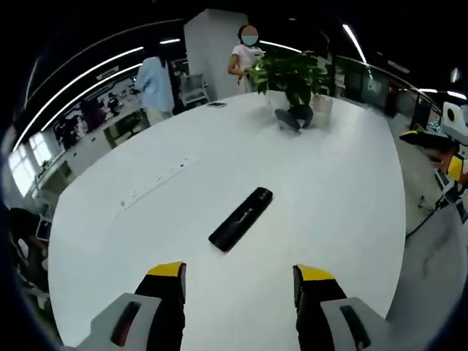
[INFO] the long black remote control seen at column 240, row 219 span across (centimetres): 4.1
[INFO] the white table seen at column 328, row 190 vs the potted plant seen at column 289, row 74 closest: white table
